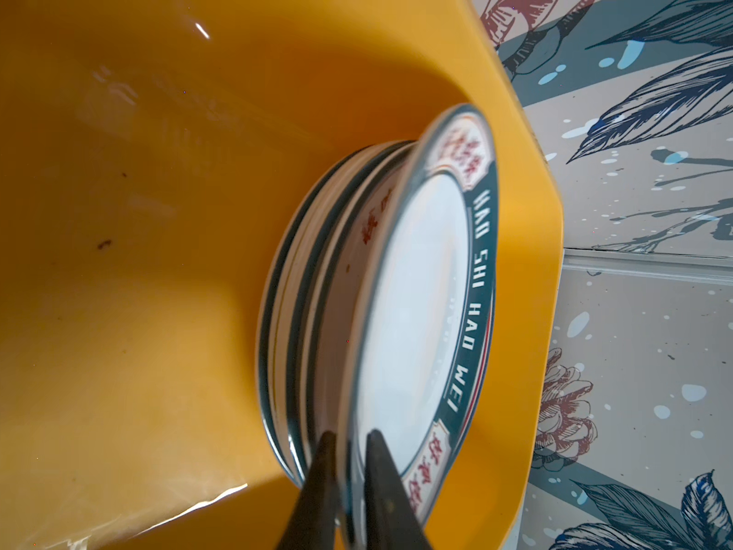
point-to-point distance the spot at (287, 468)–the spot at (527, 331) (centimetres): 24.8
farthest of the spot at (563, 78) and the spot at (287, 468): spot at (563, 78)
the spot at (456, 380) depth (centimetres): 20.6
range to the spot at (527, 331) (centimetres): 29.2
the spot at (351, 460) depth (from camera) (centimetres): 8.1
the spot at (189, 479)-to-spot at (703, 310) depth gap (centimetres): 51.6
